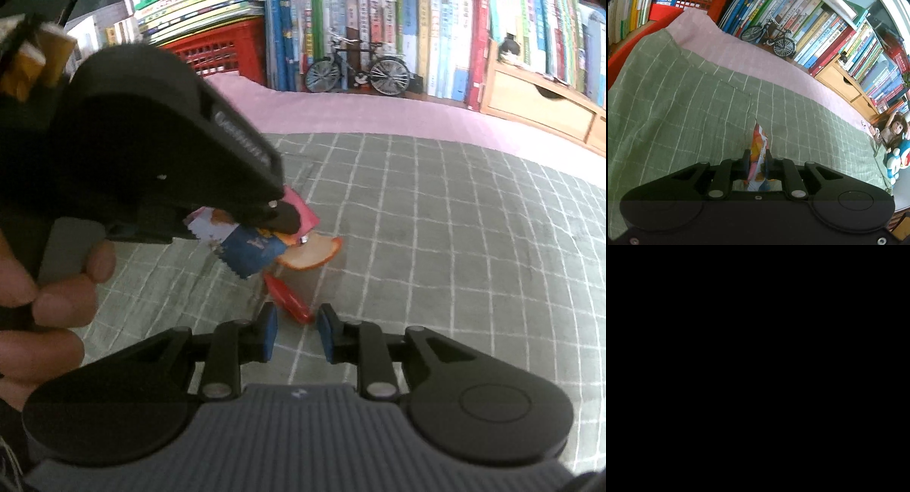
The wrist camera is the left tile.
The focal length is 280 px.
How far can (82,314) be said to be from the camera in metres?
0.07

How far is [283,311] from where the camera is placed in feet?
0.57

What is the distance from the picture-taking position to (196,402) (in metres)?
0.05

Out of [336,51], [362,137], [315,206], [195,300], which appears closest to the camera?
[195,300]

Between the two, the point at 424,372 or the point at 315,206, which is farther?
the point at 315,206

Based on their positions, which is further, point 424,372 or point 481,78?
point 481,78

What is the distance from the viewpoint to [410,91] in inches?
16.21

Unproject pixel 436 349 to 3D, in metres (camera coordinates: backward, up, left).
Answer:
(-0.074, -0.033, -0.041)

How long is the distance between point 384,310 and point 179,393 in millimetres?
139

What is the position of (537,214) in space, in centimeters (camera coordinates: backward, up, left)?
(-20.2, 2.6, -23.2)

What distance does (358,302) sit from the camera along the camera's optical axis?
0.565 ft

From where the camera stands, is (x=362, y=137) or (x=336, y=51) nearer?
(x=362, y=137)

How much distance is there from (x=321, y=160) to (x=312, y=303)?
15.6 centimetres

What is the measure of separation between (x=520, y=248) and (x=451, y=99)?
0.34 metres

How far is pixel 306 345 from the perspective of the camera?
15.8 centimetres

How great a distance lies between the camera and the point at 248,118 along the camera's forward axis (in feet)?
1.20

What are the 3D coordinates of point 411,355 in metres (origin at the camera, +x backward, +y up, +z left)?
(-0.075, -0.034, -0.034)

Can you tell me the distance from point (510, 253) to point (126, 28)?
23.71 inches

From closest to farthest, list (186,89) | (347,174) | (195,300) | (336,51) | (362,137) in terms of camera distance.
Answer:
(186,89) → (195,300) → (347,174) → (362,137) → (336,51)

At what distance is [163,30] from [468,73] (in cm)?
52.7

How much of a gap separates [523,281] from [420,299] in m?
0.09

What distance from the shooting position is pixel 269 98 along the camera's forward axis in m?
0.41

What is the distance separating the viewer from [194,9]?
32.2 cm
